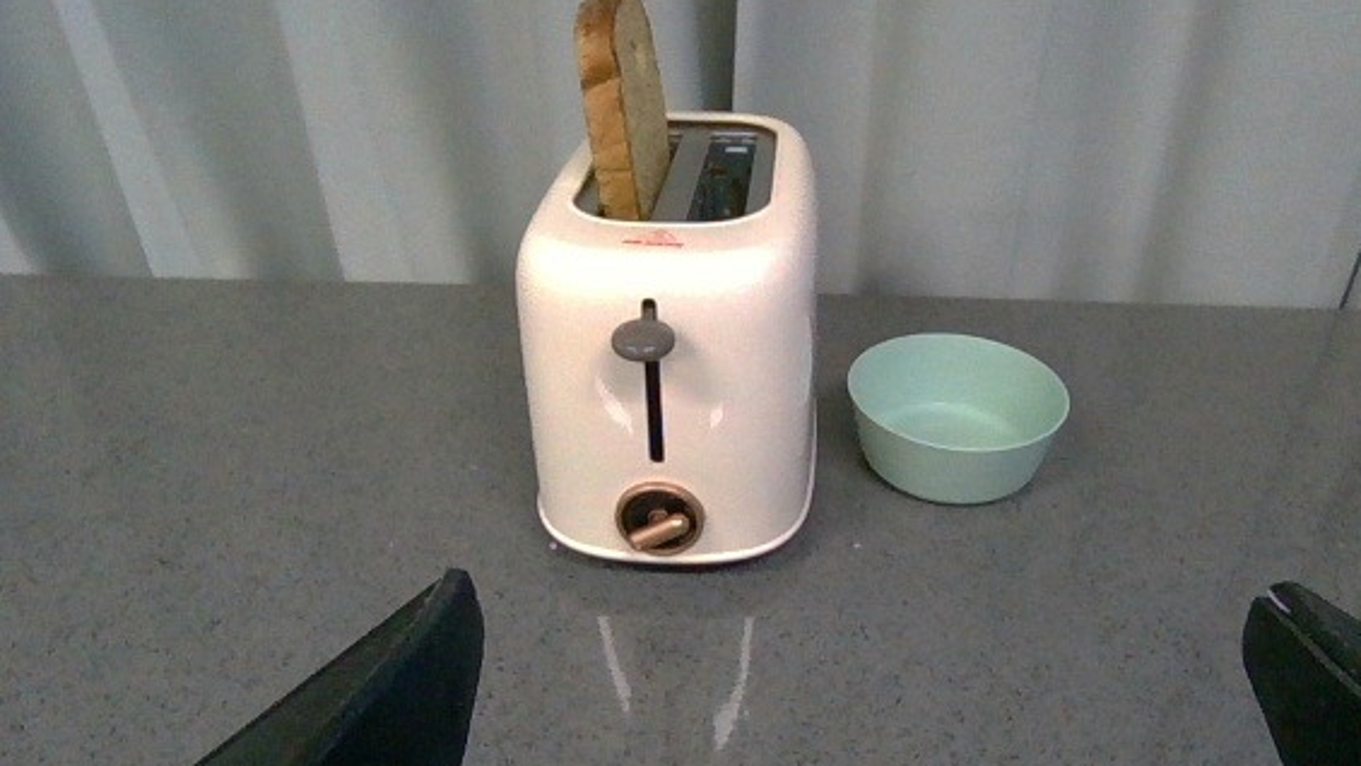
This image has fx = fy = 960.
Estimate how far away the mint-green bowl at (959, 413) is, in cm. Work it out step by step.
Real size ≈ 11.4 cm
Edge pixels: (856, 417), (1065, 417)
Size in the image = 1065 − 856 = 209 px
Depth = focal length × real size ÷ size in the image = 960 × 11.4 ÷ 209 = 52.4 cm
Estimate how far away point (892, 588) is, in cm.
45.5
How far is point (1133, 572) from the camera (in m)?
0.469
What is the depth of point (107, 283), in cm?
73.3
